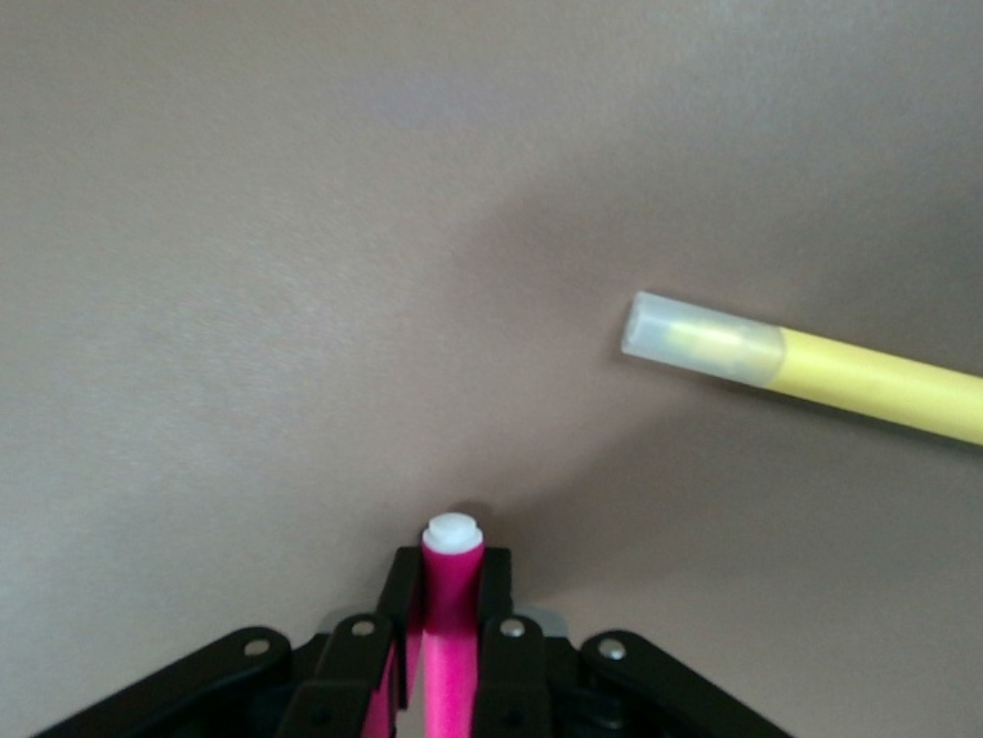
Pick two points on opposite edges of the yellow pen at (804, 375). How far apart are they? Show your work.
Real span ≈ 1.6 cm
Opposite edges: (799, 399), (815, 336)
Span in the image = sqrt((815 - 799)^2 + (399 - 336)^2) = 65 px
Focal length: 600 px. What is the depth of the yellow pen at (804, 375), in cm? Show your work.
Depth = focal length * real span / span in the image = 600 * 1.6 / 65 = 14.8 cm
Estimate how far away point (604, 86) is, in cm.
14.6
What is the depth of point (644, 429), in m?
0.159
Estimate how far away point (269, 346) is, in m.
0.160
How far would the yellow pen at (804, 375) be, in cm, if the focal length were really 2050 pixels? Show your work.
Depth = focal length * real span / span in the image = 2050 * 1.6 / 65 = 50.5 cm
